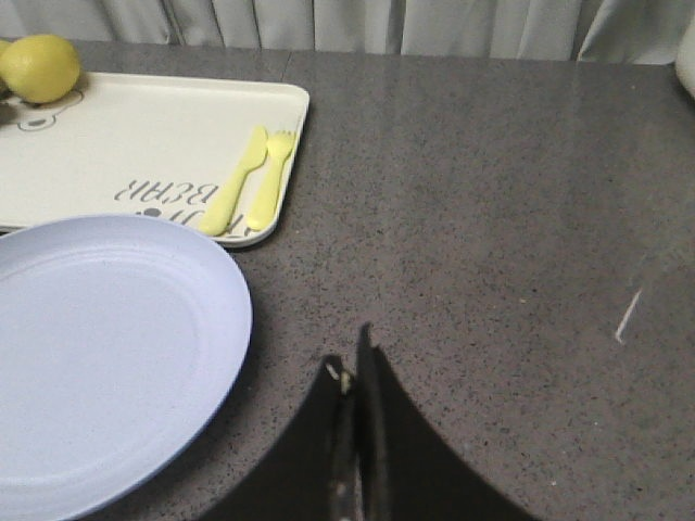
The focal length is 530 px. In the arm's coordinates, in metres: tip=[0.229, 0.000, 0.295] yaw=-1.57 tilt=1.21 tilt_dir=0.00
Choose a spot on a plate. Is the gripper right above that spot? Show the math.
Plate: at (126, 308)
Going straight down, the gripper lands: below the picture
Offset right in the picture ≈ -0.158 m
Offset up in the picture ≈ 0.183 m
Picture right, in the arm's axes = (cos(yaw), sin(yaw)) = (cos(-1.57), sin(-1.57)) = (0.001, -1.000)
Picture up, in the arm's axes = (-sin(yaw), cos(yaw)) = (1.000, 0.001)
Move = offset right × picture right + offset up × picture up = -0.158 × (0.001, -1.000) + 0.183 × (1.000, 0.001) = (0.183, 0.158) m
New position = tip + move = (0.229, 0.000) + (0.183, 0.158) = (0.412, 0.158) m
Length of the move = √(0.183² + 0.158²) = 0.242 m
Lined up (within 0.02 m)? 0.242 ≥ 0.02, so no
